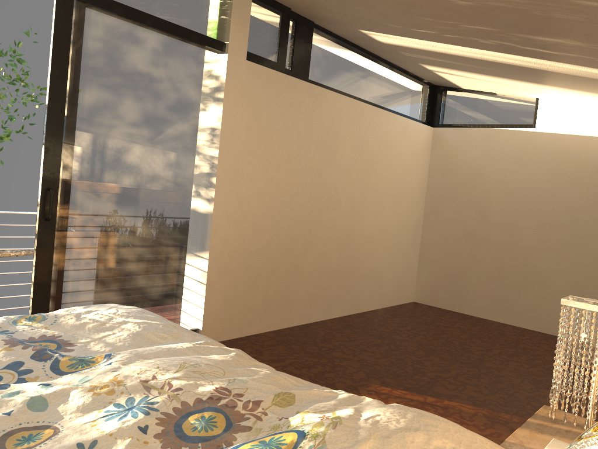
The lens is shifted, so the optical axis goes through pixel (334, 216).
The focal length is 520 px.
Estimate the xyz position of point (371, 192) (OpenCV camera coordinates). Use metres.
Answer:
(0.35, -0.24, 4.95)

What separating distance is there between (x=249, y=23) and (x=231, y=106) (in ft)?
1.94

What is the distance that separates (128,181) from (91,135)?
0.33m

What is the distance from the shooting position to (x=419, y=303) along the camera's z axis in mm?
5827

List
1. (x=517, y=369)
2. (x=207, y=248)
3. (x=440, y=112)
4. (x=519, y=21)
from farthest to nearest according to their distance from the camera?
1. (x=440, y=112)
2. (x=517, y=369)
3. (x=207, y=248)
4. (x=519, y=21)

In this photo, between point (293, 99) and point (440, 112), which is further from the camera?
point (440, 112)

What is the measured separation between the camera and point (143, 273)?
316cm

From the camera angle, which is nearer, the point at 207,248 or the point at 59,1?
the point at 59,1

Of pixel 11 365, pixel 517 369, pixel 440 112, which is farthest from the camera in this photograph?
pixel 440 112

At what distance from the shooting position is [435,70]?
4983 millimetres

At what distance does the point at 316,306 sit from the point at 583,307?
303 centimetres

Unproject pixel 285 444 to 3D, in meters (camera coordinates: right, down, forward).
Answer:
(-0.09, 0.41, 0.94)

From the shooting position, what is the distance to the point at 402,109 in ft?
17.7

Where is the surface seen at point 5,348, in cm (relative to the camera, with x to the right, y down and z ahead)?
(-93, 37, 146)

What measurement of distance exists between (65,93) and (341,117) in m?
2.32

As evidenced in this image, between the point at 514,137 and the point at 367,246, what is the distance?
1.87 metres

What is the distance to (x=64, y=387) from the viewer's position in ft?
4.00

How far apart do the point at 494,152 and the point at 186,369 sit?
4.63 meters

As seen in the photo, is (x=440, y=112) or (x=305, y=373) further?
(x=440, y=112)

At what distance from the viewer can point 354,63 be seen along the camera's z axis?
4.68 metres

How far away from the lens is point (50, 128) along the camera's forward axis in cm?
264

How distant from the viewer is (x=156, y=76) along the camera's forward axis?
3079 millimetres

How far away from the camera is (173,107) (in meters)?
3.19
